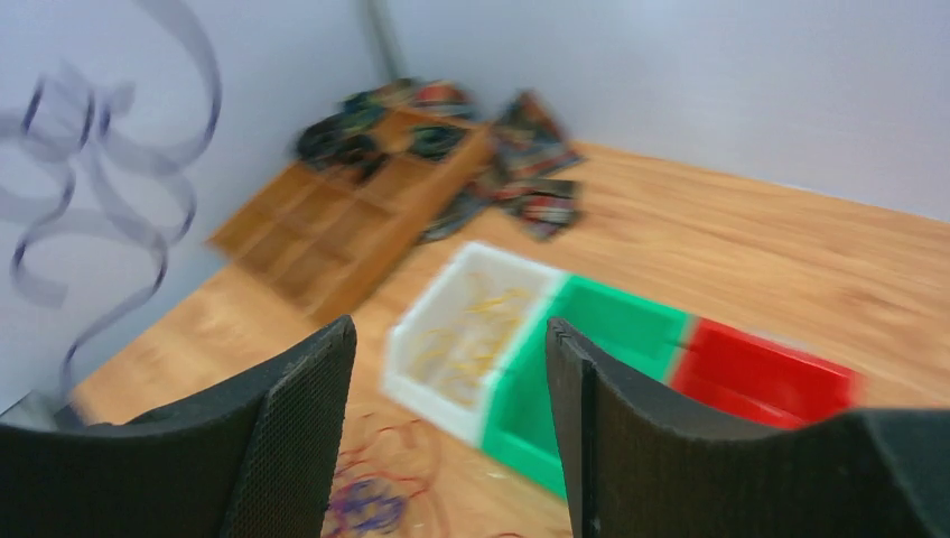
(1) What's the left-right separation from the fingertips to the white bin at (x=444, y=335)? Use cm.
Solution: 2.4 cm to the left.
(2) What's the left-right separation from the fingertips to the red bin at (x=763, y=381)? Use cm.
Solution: 25.5 cm to the right.
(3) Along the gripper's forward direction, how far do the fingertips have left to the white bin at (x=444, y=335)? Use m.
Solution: Estimated 0.202 m.
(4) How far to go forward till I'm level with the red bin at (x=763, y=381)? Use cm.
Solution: About 10.8 cm.
